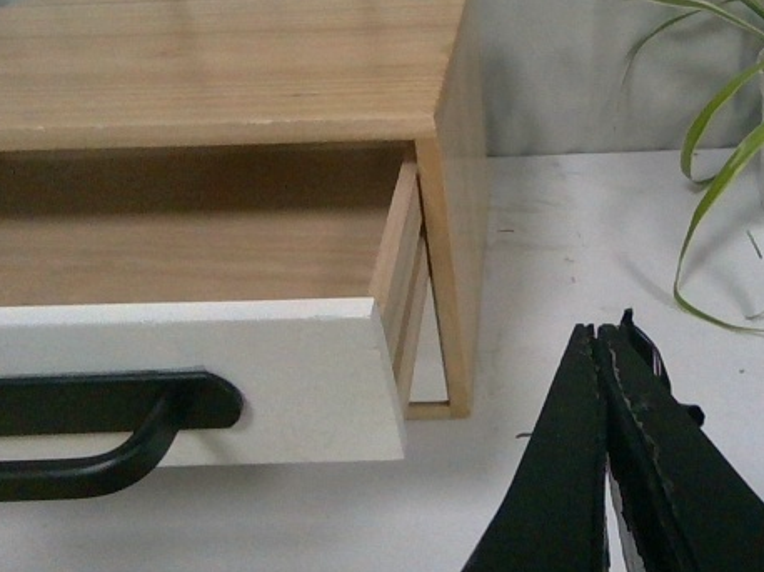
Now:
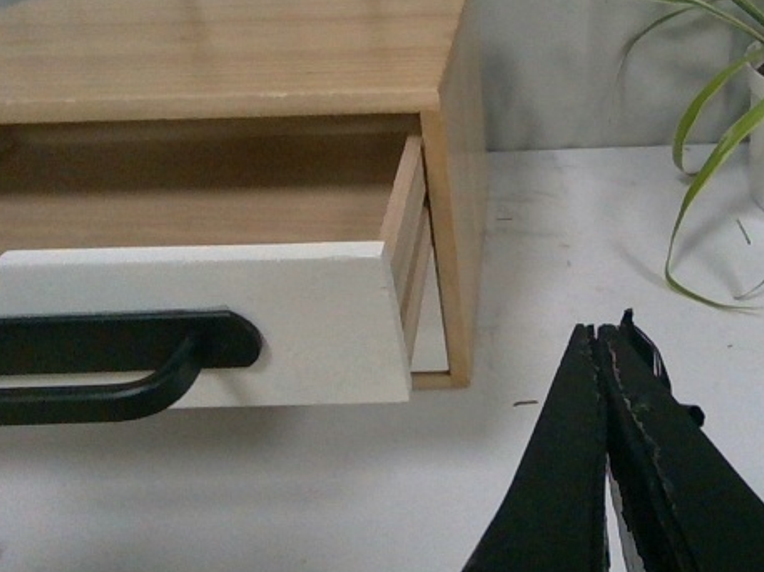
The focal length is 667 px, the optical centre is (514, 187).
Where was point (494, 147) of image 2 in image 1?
[496, 152]
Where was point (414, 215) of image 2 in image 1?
[409, 254]
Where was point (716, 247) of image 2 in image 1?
[727, 262]
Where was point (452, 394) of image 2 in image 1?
[452, 425]
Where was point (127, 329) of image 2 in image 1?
[95, 391]
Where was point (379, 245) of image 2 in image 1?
[369, 303]
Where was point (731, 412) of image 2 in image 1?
[745, 445]
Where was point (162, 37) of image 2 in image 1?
[143, 51]
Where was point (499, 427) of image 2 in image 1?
[502, 462]
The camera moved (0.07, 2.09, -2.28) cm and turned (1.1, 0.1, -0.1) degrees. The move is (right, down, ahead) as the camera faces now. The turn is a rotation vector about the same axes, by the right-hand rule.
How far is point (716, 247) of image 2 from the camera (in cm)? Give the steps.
Match in image 1: (727, 262)
Lens distortion: small
Corrected for the turn = (727, 262) rotated by (-1.1, -0.1, 0.1) degrees = (726, 275)
Shift in y = 275 - 247 = 28 px
Pixels from centre = 275 - 187 = 88 px
Depth = (focal length * move down - pixels from centre * move ahead) / shift = (667 * 2.09 - 88 * (-2.28)) / 28 = (1394.03 - (-200.64)) / 28 = 1594.67 / 28 = 57.0 cm
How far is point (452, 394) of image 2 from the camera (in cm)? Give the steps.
Match in image 1: (452, 425)
Lens distortion: small
Corrected for the turn = (452, 425) rotated by (-1.1, -0.1, 0.1) degrees = (450, 439)
Shift in y = 439 - 394 = 45 px
Pixels from centre = 439 - 187 = 252 px
Depth = (focal length * move down - pixels from centre * move ahead) / shift = (667 * 2.09 - 252 * (-2.28)) / 45 = (1394.03 - (-574.56)) / 45 = 1968.59 / 45 = 43.7 cm
